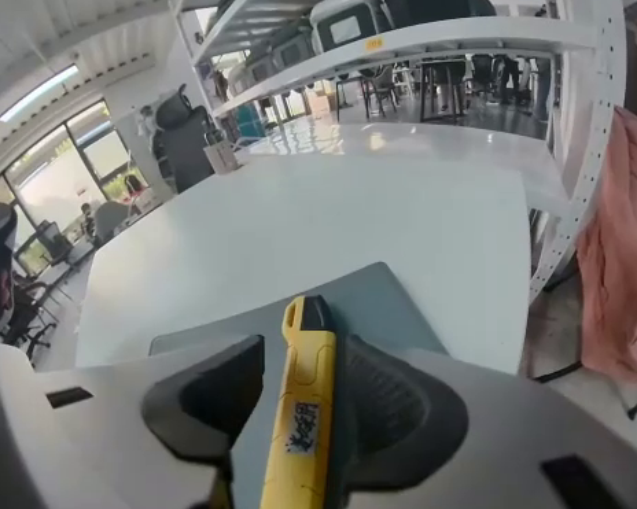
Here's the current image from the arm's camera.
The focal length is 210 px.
Input: Estimate depth: the dark teal cutting mat @ (x=389, y=291). [cm]
Output: 16.3 cm
Input: farther from camera: the spot at (x=301, y=165) than the yellow utility knife @ (x=301, y=430)? Yes or no?
Output: Yes
Input: In this picture, how far from the camera is the spot at (x=179, y=115)? [cm]
Output: 85.5 cm
Input: I'd like the distance from the camera to the spot at (x=411, y=255). [cm]
Output: 20.4 cm
